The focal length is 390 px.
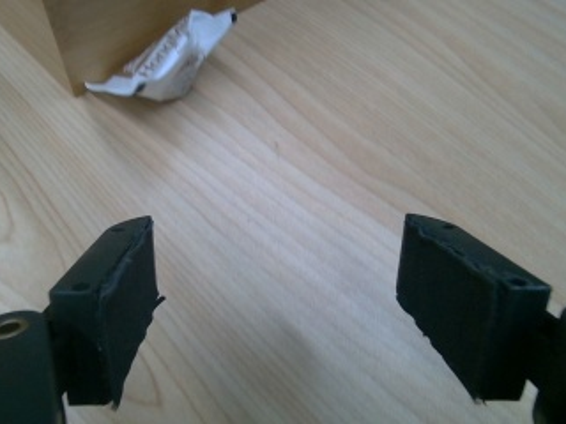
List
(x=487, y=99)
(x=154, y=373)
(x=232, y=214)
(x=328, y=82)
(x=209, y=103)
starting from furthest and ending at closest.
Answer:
(x=487, y=99)
(x=328, y=82)
(x=209, y=103)
(x=232, y=214)
(x=154, y=373)

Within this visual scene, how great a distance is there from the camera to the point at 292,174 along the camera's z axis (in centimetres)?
16.3

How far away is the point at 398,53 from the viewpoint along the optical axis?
8.53 inches

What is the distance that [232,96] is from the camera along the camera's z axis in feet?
0.575

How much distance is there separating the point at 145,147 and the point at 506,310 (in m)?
0.133

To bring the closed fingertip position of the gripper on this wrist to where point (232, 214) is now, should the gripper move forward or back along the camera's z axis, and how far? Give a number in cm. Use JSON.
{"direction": "forward", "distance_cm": 3.5}

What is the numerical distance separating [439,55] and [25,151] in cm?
21.5

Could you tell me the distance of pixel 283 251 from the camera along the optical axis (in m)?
0.146

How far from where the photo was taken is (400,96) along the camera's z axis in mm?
201

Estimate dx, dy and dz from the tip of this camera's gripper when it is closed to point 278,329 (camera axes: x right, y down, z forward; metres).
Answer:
(0.001, 0.034, 0.019)

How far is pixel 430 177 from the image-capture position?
0.179 m

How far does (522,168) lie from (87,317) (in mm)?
202

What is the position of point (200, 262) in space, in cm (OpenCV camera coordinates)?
(-3.0, 1.8, 13.6)

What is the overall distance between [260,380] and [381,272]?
6.1 cm

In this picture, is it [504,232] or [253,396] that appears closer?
[253,396]

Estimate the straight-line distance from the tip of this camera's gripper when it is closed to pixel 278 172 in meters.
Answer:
0.054

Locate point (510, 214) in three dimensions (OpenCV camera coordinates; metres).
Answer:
(0.099, 0.001, 0.179)

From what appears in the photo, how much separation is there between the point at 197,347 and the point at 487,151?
16.3 centimetres

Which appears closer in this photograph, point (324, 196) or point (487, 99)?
point (324, 196)

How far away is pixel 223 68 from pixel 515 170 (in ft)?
0.484

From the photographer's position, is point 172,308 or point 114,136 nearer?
point 172,308

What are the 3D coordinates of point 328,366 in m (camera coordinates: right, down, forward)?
(0.015, 0.052, 0.130)

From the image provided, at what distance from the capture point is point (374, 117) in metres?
0.189

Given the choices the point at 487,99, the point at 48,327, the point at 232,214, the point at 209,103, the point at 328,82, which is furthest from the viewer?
the point at 487,99

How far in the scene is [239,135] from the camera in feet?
0.544

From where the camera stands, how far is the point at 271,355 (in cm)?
12.7

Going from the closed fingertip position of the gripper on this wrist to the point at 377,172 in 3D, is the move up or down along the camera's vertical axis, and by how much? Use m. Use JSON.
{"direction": "up", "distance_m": 0.024}
